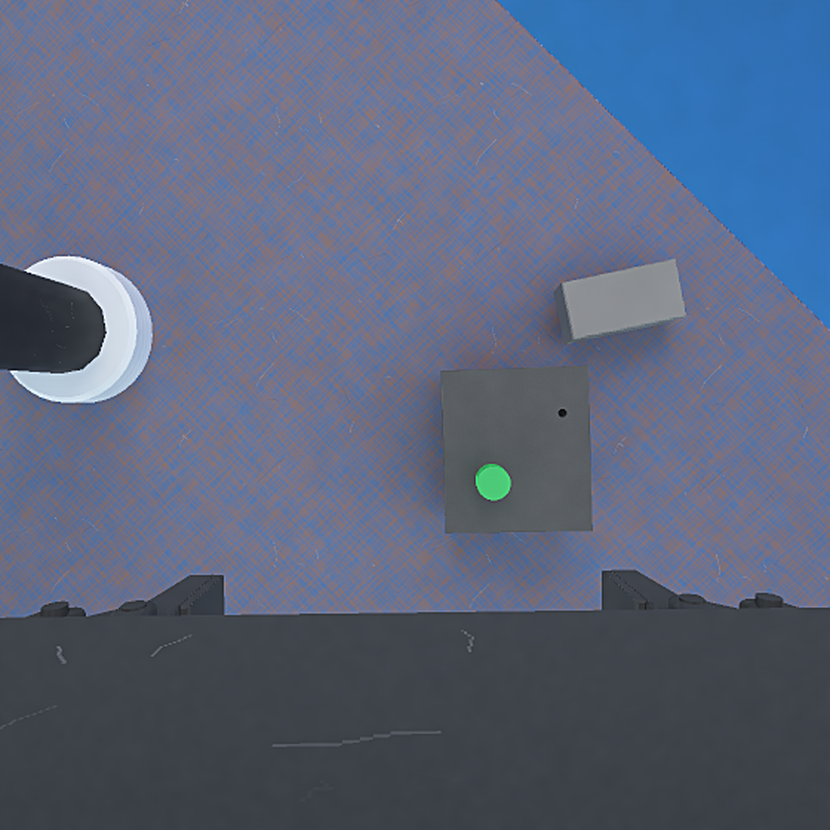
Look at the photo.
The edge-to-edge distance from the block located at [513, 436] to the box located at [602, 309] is 17 millimetres.
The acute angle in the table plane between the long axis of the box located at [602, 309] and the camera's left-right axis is 12°.
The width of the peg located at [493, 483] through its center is 17 millimetres.
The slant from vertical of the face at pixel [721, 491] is 90°.
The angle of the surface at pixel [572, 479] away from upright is 90°.
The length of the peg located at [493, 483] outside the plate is 12 millimetres.
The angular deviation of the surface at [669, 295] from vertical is 90°.
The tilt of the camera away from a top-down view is 4°.
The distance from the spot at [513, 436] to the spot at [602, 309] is 93 millimetres.
